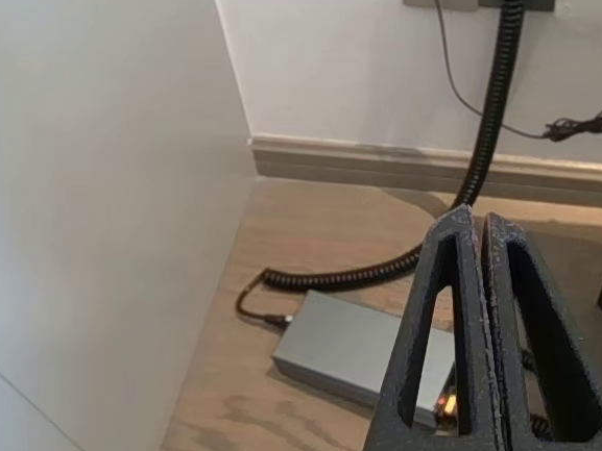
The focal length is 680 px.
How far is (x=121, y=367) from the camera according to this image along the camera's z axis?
0.701 m

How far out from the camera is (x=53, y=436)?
1.978ft

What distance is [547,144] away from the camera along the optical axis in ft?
2.857

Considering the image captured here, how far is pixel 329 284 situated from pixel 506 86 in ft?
1.102

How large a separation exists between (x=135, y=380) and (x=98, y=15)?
1.163ft

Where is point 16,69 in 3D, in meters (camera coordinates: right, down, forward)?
(-0.197, -0.110, 0.526)

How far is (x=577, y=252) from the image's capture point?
0.882m

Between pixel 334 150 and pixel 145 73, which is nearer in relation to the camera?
pixel 145 73

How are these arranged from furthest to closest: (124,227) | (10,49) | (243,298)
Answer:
(243,298) → (124,227) → (10,49)

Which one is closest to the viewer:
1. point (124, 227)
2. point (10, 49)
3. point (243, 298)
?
point (10, 49)

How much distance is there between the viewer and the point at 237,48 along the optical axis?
2.884ft

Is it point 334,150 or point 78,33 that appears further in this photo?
point 334,150

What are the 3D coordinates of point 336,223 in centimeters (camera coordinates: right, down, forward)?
(5.4, -0.2, 95.9)

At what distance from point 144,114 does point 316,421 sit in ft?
1.246

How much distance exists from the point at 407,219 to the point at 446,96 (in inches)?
7.35

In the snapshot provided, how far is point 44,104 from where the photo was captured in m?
0.558

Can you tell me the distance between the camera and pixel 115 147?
0.656 metres

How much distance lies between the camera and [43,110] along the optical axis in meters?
0.556

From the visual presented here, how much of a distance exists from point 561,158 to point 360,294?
331 millimetres

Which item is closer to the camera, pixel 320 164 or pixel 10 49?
pixel 10 49

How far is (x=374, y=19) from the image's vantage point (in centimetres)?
79.3

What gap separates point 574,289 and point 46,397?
2.059 feet

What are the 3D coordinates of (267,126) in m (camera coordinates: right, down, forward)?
(-0.041, -0.137, 0.971)
